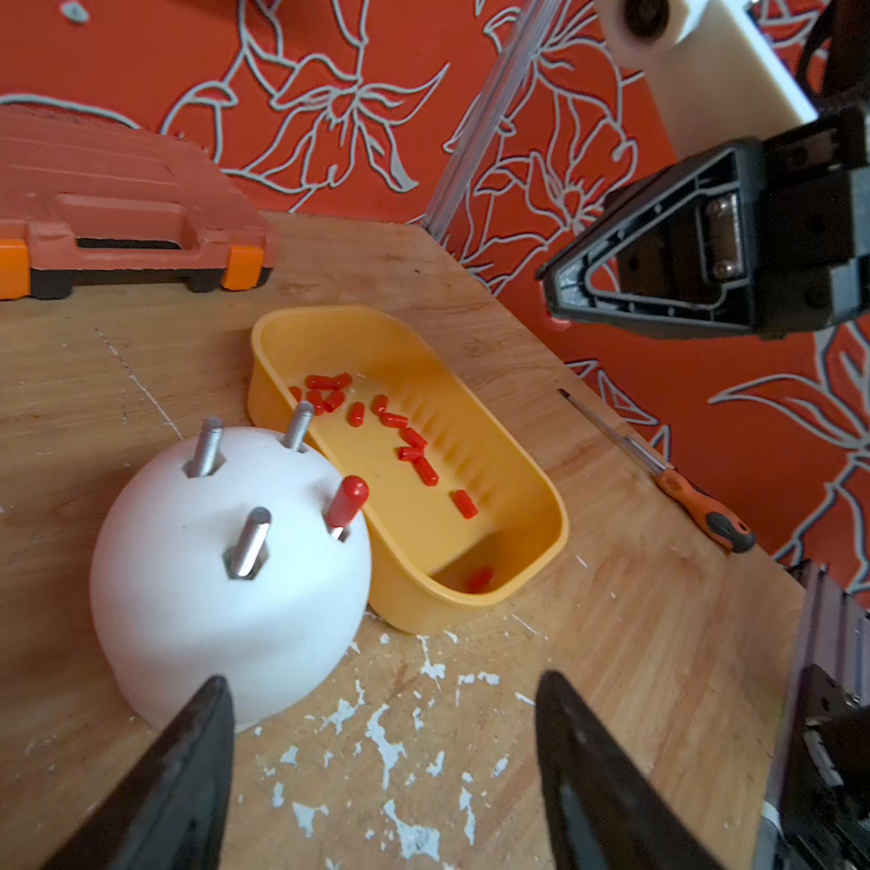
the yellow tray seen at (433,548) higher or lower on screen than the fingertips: higher
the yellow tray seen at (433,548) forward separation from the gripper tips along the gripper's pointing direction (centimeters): 21.8
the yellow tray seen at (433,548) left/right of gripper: right
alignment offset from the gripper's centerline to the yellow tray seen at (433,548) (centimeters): 3.8 right, 15.1 down
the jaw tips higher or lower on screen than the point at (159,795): higher
